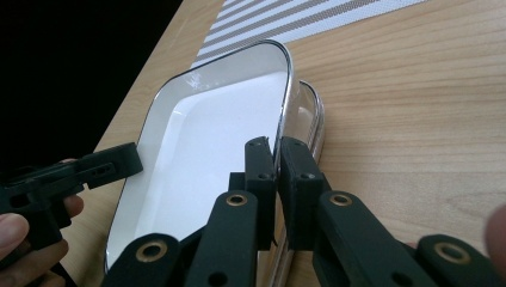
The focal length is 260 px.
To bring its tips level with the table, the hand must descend 4.4 cm.
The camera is 12.5 cm above the table.
